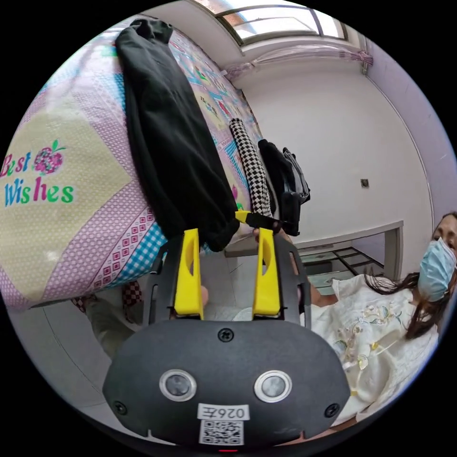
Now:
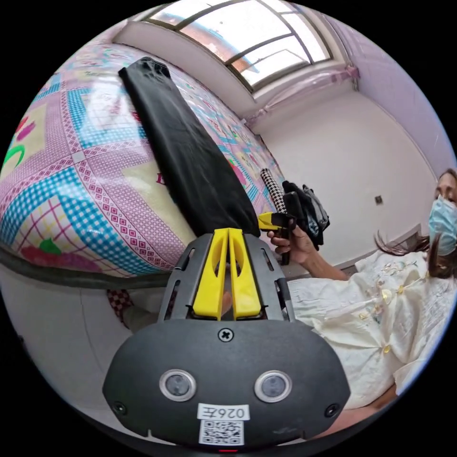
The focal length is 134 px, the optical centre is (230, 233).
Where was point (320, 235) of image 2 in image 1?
[297, 209]
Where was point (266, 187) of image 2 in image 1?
[234, 142]
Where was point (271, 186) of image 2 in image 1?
[241, 141]
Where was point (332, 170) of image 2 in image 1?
[318, 140]
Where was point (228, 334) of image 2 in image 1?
on the gripper
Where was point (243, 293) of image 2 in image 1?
moved
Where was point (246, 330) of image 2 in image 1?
on the gripper
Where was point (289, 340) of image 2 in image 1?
on the gripper
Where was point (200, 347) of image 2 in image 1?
on the gripper
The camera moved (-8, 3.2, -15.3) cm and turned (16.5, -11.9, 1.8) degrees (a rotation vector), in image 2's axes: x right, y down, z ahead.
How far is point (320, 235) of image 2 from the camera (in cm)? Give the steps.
Same point in image 1: (297, 209)
Lens distortion: too large to triangulate
Depth by eye ≈ 70.6 cm
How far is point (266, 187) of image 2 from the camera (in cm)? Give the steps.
Same point in image 1: (234, 142)
Lens distortion: too large to triangulate
Depth by eye ≈ 64.9 cm
